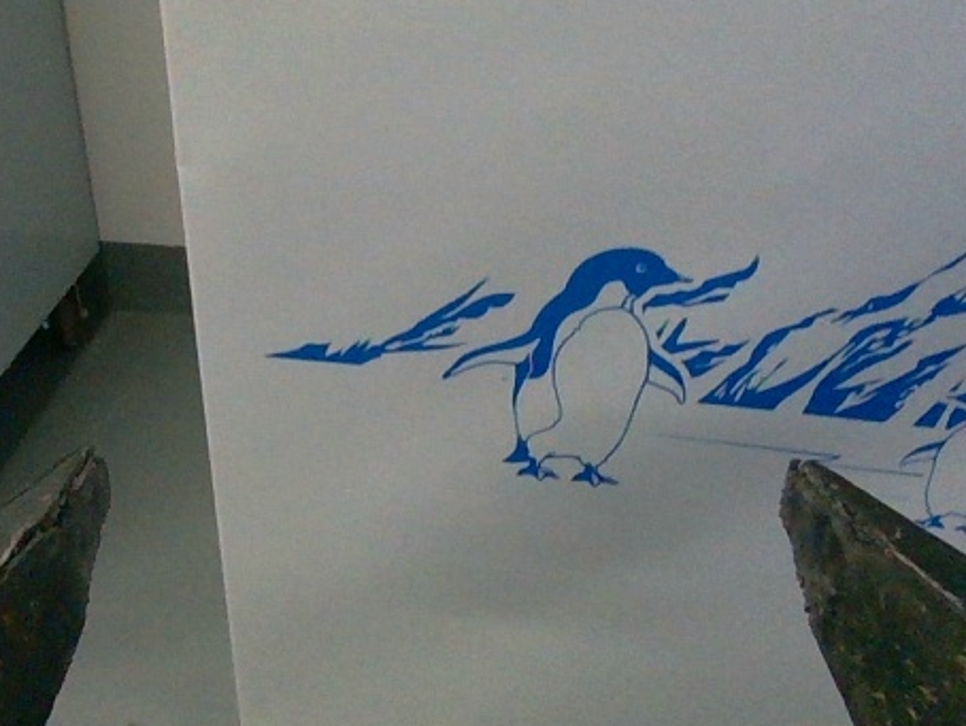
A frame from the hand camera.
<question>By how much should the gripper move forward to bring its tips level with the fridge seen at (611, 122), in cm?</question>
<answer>23.0 cm</answer>
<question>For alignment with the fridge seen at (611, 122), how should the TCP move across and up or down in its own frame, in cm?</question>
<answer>Right: 8.2 cm, then down: 2.9 cm</answer>
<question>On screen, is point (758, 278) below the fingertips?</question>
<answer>No</answer>
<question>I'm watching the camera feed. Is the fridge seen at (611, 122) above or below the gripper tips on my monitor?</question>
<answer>Above</answer>
